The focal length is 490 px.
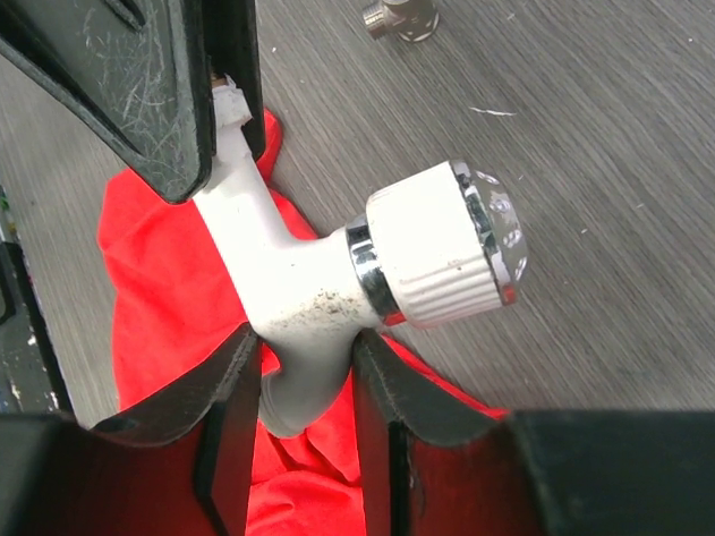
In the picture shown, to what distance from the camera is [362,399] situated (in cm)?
11.2

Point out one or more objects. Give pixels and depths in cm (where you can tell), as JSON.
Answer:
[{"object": "spout", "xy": [299, 388], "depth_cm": 13.6}, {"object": "small grey metal fitting", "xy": [398, 15]}]

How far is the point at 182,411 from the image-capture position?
0.08 metres

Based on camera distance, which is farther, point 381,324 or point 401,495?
point 381,324

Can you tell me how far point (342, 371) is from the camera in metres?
0.14

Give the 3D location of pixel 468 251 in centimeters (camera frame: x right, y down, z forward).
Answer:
(2.4, -0.4, 11.0)

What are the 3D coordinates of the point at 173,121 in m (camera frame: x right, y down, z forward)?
(-0.039, -0.031, 0.102)

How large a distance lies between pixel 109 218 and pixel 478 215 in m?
0.31

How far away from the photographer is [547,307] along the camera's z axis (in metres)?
0.26

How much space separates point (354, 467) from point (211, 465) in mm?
193

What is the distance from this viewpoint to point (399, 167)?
30.0 centimetres

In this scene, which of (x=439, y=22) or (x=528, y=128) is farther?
(x=439, y=22)

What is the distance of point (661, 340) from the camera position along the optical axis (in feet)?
0.80

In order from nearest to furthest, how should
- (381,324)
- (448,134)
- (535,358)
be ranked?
(381,324)
(535,358)
(448,134)

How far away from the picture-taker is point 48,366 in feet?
1.26

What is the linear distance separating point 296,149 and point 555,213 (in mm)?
165

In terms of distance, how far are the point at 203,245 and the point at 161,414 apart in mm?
245

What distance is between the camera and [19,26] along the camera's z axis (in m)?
0.10
